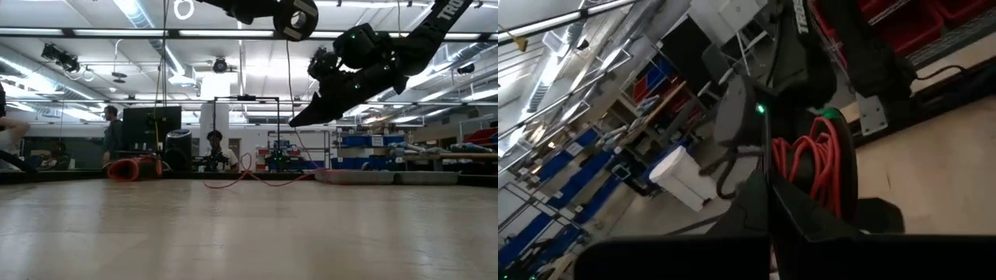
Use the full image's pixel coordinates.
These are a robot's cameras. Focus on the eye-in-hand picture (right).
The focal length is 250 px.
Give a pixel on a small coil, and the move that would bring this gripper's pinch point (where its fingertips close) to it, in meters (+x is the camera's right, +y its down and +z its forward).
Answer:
[819, 165], offset (0.024, -0.008, 0.013)

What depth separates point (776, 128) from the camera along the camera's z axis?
0.260m

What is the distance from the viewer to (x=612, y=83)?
5.099 m

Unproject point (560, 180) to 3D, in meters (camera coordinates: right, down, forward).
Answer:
(-3.341, 0.671, 4.411)

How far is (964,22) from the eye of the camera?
1.394m

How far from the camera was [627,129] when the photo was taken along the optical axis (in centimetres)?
344.8

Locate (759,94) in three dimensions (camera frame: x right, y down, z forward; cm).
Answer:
(1.1, -4.7, 25.5)

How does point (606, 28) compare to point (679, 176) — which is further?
point (606, 28)

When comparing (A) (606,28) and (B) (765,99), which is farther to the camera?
(A) (606,28)

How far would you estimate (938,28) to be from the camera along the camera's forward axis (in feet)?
4.723

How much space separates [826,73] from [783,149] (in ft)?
0.695

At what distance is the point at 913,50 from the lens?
4.872 feet

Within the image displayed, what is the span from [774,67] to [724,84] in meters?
2.537

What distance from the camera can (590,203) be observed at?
14.872 ft

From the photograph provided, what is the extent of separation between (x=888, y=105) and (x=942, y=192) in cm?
20.1

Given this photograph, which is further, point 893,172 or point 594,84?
point 594,84

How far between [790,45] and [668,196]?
3616mm

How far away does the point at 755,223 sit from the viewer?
64 millimetres
